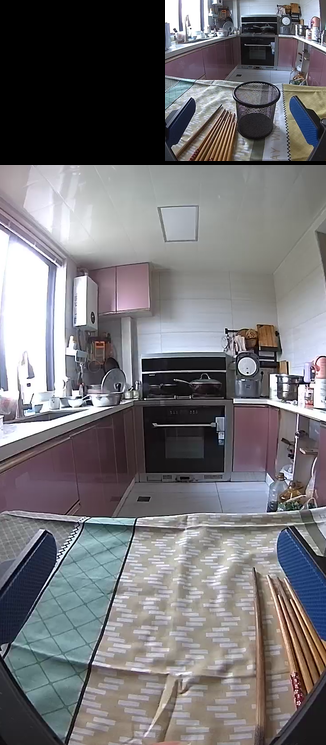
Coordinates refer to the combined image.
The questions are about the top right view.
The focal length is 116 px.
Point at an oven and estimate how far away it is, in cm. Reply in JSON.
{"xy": [258, 52], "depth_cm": 250.5}
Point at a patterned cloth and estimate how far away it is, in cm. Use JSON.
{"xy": [325, 105], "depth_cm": 26.9}
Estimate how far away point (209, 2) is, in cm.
224.9
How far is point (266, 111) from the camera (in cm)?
18.1
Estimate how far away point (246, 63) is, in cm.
264.9
